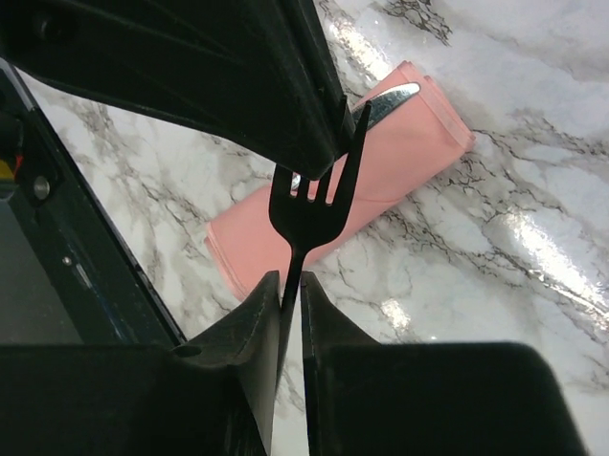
How distant is pixel (556, 74) from pixel (429, 233)? Report lengths in mm. Roughly is fine.
Answer:
144
Say how far pixel (546, 321) is from pixel (350, 271). Report lengths in mm. Roughly is fine.
Answer:
153
Report the point-to-point distance between pixel (293, 39) and pixel (456, 307). Report lengths in mm. Roughly is fine.
Answer:
273
Is pixel (211, 282) farther from the camera than pixel (546, 321), or is it the other way around?
Answer:
pixel (211, 282)
what depth is pixel (556, 74) at
Report lengths in mm. Roughly is fine.
Answer:
263
Is pixel (456, 307) more in the foreground than pixel (293, 39)? Return a boolean.
Answer:
false
What's the depth of pixel (350, 271) in this frame? Report lengths in mm. Roughly is fine.
Answer:
332
